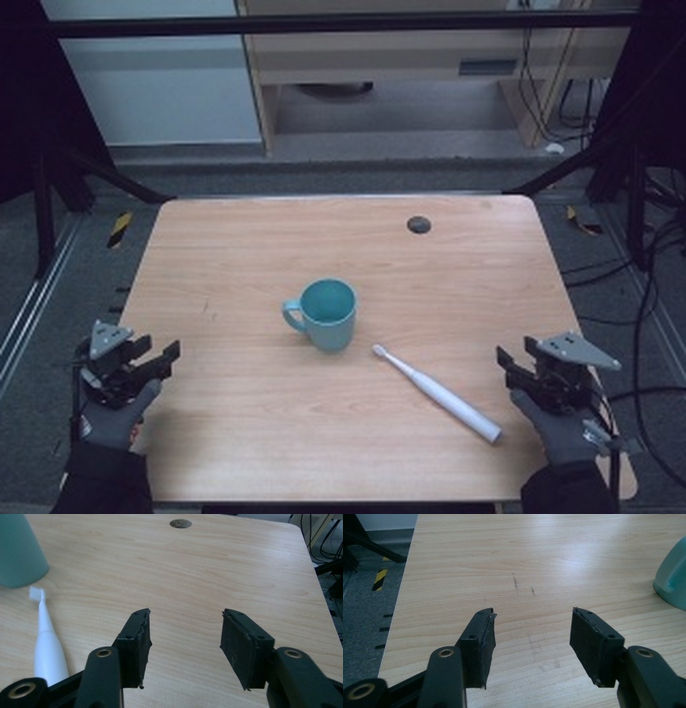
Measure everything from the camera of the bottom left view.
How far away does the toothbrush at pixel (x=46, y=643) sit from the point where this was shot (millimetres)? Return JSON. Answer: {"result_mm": 166}
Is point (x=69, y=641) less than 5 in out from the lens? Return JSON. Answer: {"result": false}
